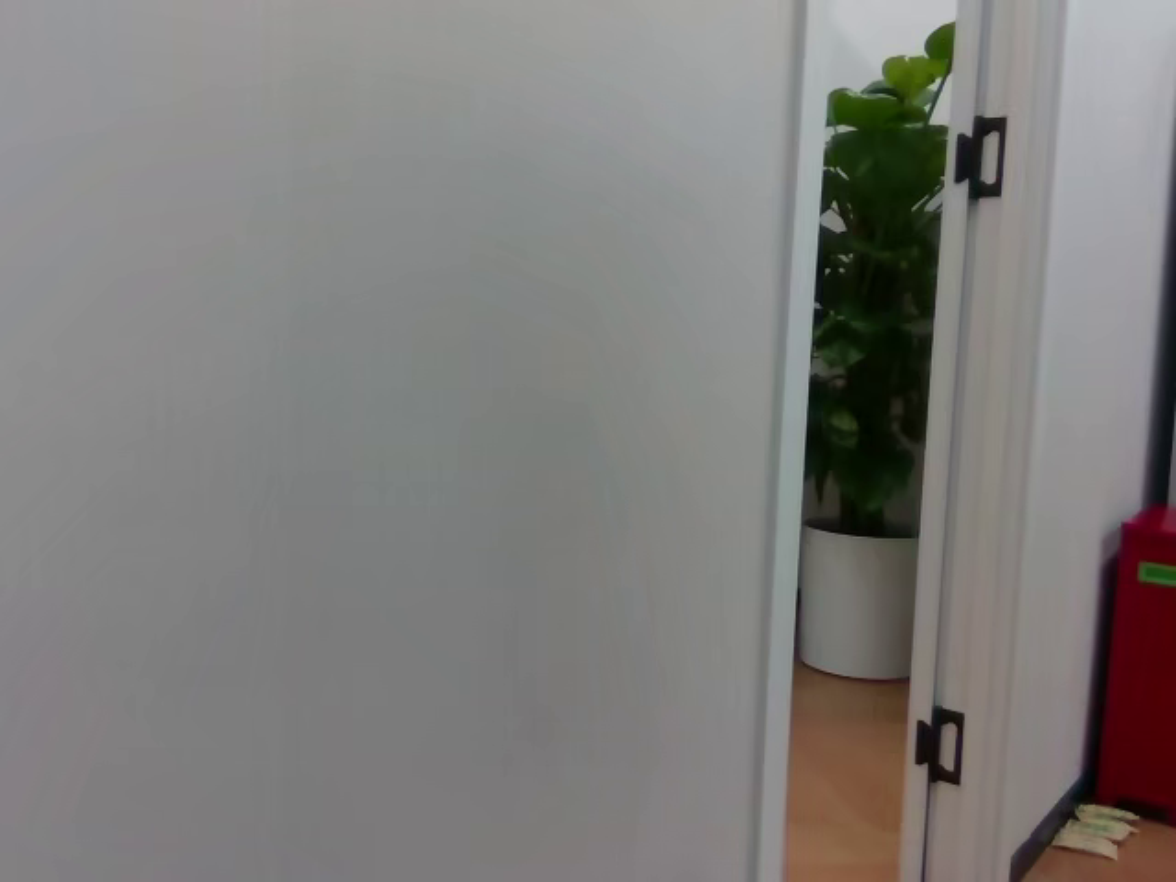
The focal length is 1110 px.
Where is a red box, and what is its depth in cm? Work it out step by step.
Pixel: (1136, 754)
Opposite edges: (1136, 517), (1136, 805)
Size in pixels = 805 - 517 = 288 px
Real size ≈ 55.4 cm
Distance = focal length * real size / size in pixels = 1110 * 55.4 / 288 = 213.5 cm
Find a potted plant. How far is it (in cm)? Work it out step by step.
Pixel: (884, 147)
Opposite edges: (848, 675), (892, 59)
Size in pixels = sqrt((892 - 848)^2 + (675 - 59)^2) = 618 px
Real size ≈ 143.0 cm
Distance = focal length * real size / size in pixels = 1110 * 143.0 / 618 = 256.8 cm
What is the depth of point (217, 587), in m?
0.564
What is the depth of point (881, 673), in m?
2.724
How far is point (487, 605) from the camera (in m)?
0.721
